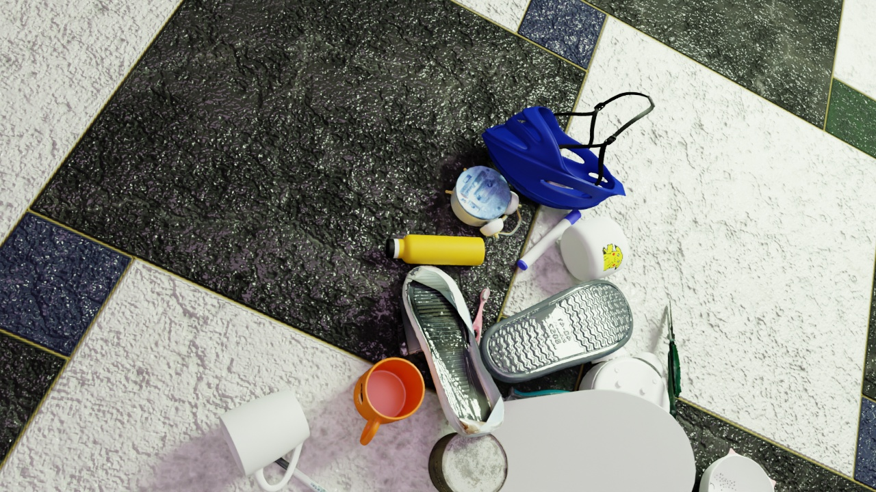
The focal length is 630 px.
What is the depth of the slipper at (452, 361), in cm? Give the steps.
Edge pixels: (414, 267), (478, 436)
Actual size parallel to the image plane ≈ 25.1 cm
Apparent size = √((478 − 414)² + (436 − 267)²) = 181 px
Distance from the camera = focal length × actual size / apparent size = 630 × 25.1 / 181 = 87.4 cm
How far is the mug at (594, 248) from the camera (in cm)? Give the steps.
Edge pixels: (559, 248), (628, 248)
Actual size parallel to the image plane ≈ 10.7 cm
Apparent size = 628 − 559 = 69 px
Distance from the camera = focal length × actual size / apparent size = 630 × 10.7 / 69 = 97.7 cm
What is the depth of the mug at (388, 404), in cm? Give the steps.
Edge pixels: (409, 361), (362, 444)
Actual size parallel to the image plane ≈ 12.5 cm
Apparent size = √((409 − 362)² + (444 − 361)²) = 95 px
Distance from the camera = focal length × actual size / apparent size = 630 × 12.5 / 95 = 82.9 cm
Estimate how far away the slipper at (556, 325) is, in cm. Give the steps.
Edge pixels: (485, 365), (628, 304)
Actual size parallel to the image plane ≈ 22.6 cm
Apparent size = √((628 − 485)² + (365 − 304)²) = 155 px
Distance from the camera = focal length × actual size / apparent size = 630 × 22.6 / 155 = 91.9 cm
